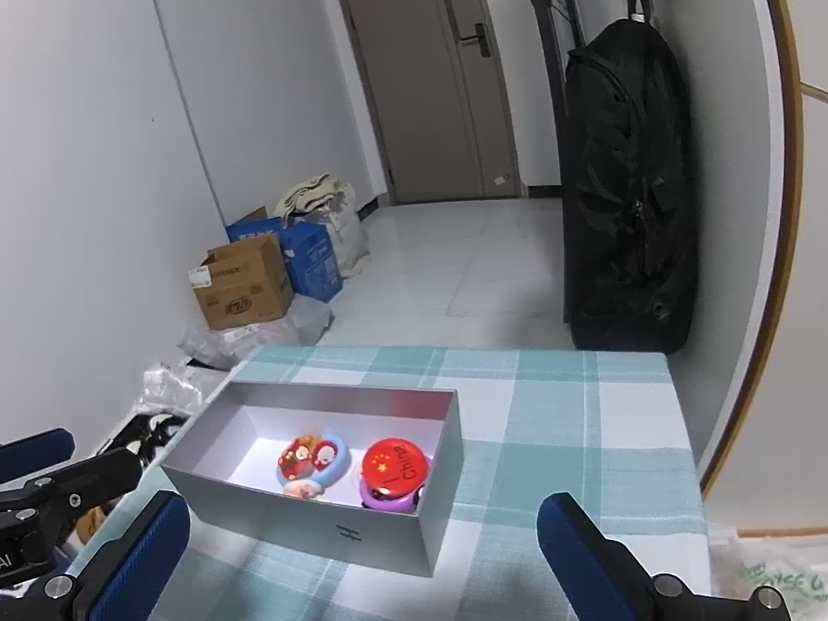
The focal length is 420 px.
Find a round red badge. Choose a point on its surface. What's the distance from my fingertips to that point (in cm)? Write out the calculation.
Where the fingertips would meet: pixel (368, 488), depth: about 12.9 cm
Round red badge: pixel (394, 466), depth: about 26.5 cm
Forward = object depth - fingertip depth = 26.5 - 12.9 = 13.6 cm
Right of the fingertips: about 1.8 cm
Down from the fingertips: about 2.4 cm
Total distance = sqrt(forward^2 + right^2 + down^2) = sqrt(13.6^2 + 1.8^2 + 2.4^2) = 13.9 cm
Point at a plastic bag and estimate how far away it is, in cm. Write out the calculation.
Pixel: (307, 320)
Opposite edges: (189, 354), (331, 311)
Size in the image = sqrt((331 - 189)^2 + (354 - 311)^2) = 148 px
Physical size: about 47.7 cm
Distance from the camera = focal length * physical size / size in the image = 420 * 47.7 / 148 = 135.4 cm
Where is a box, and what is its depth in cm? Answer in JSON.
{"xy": [220, 464], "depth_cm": 31.1}
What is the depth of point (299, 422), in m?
0.322
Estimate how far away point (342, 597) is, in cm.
21.9
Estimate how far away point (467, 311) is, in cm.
129.6
